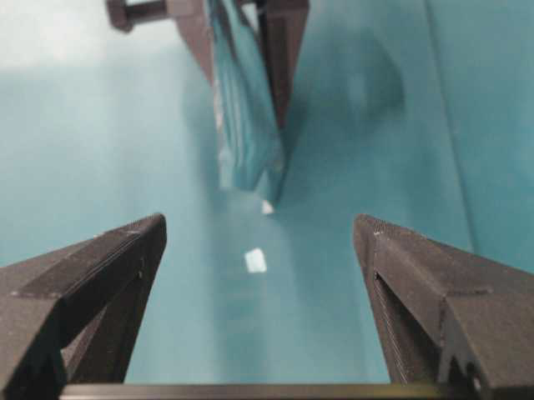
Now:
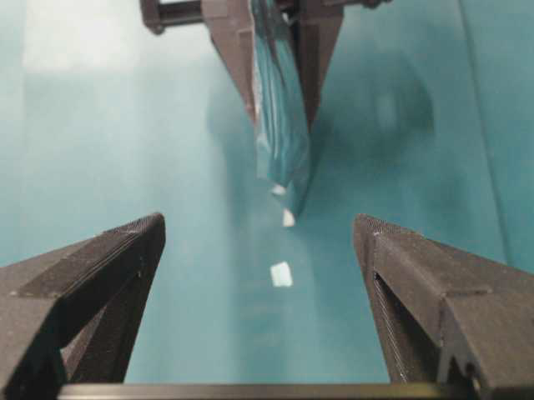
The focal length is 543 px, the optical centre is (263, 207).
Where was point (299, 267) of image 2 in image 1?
[278, 253]
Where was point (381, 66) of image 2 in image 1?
[350, 47]
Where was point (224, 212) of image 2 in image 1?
[201, 202]
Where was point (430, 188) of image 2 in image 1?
[403, 168]
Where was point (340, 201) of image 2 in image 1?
[314, 185]
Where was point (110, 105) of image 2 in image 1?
[79, 99]
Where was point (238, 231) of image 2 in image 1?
[215, 220]
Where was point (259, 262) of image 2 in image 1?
[238, 249]
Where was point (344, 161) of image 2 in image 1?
[317, 145]
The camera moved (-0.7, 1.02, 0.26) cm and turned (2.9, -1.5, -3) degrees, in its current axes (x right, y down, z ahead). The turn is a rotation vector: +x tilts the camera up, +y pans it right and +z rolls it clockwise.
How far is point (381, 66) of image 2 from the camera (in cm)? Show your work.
Match in image 1: (350, 47)
Lens distortion: small
Corrected for the turn = (350, 47) rotated by (-2.9, 1.5, 3) degrees = (371, 81)
Parallax in y = 81 - 66 = 15 px
Pixels from centre = 81 - 207 = -126 px
Depth = (focal length × move down - pixels from centre × move ahead) / parallax = (543 × 1.02 - (-126) × 0.26) / 15 = (553.86 - (-32.76)) / 15 = 586.62 / 15 = 39.1 cm
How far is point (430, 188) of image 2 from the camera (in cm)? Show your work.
Match in image 1: (403, 168)
Lens distortion: small
Corrected for the turn = (403, 168) rotated by (-2.9, 1.5, 3) degrees = (419, 203)
Parallax in y = 203 - 188 = 15 px
Pixels from centre = 203 - 207 = -4 px
Depth = (focal length × move down - pixels from centre × move ahead) / parallax = (543 × 1.02 - (-4) × 0.26) / 15 = (553.86 - (-1.04)) / 15 = 554.9 / 15 = 37.0 cm
